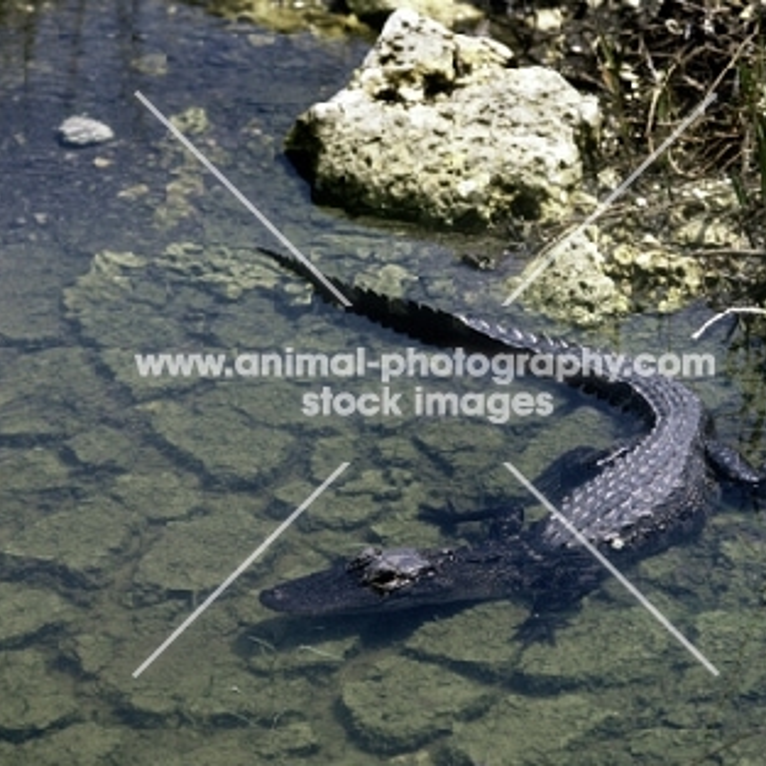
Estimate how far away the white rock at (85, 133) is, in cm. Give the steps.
Endpoints: (57, 136), (110, 127)
Real size ≈ 29.6 cm
Size in the image = √((110 − 57)² + (136 − 127)²) = 54 px
Focal length ≈ 1350 px
Depth = focal length × real size ÷ size in the image = 1350 × 29.6 ÷ 54 = 740.0 cm
